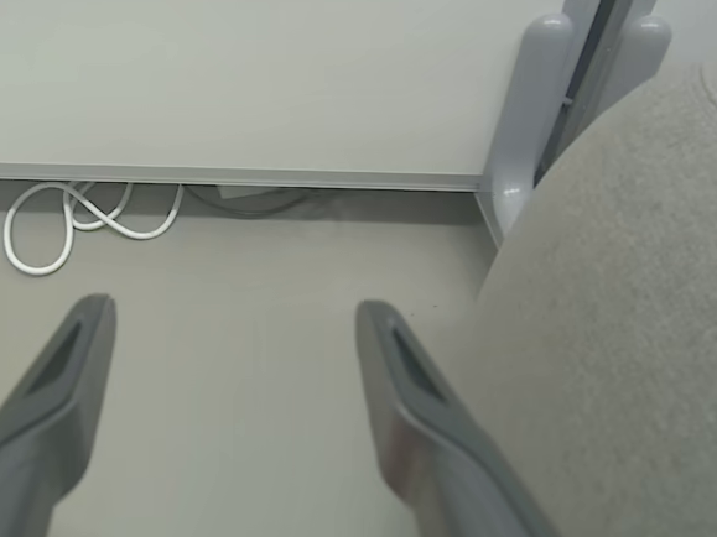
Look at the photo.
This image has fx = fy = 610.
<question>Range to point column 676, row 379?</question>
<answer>The camera is 8 in from point column 676, row 379.</answer>
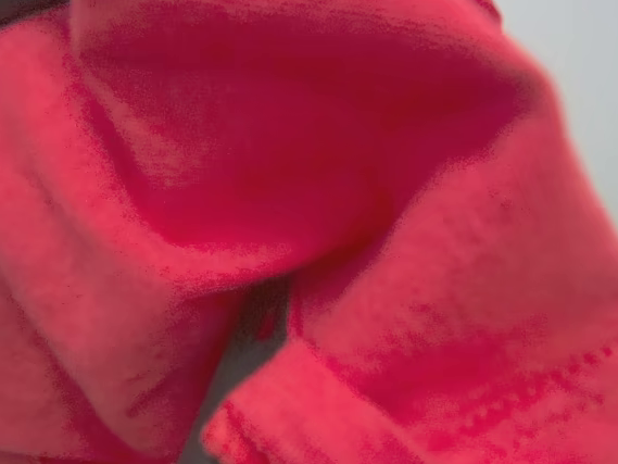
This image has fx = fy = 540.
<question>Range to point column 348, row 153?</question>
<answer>The camera is 3 in from point column 348, row 153.</answer>
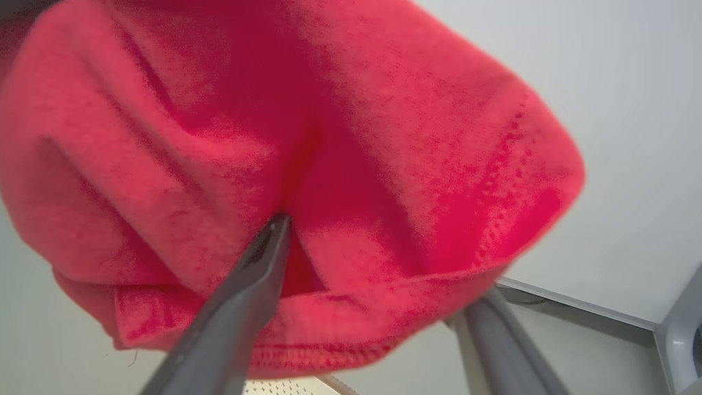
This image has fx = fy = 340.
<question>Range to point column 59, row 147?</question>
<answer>The camera is 3 in from point column 59, row 147.</answer>
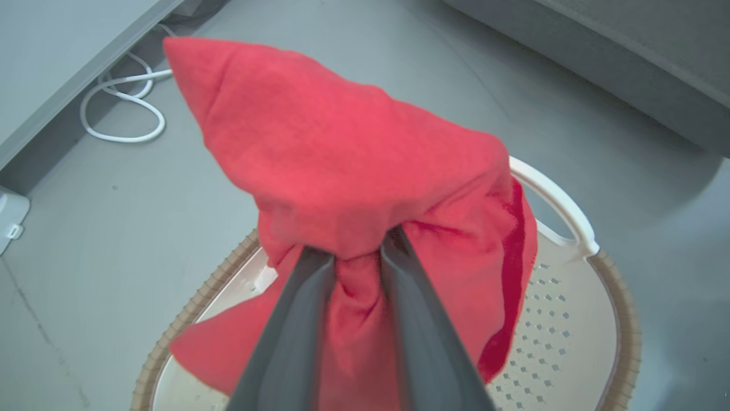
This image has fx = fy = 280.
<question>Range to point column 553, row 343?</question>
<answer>The camera is 8 in from point column 553, row 343.</answer>
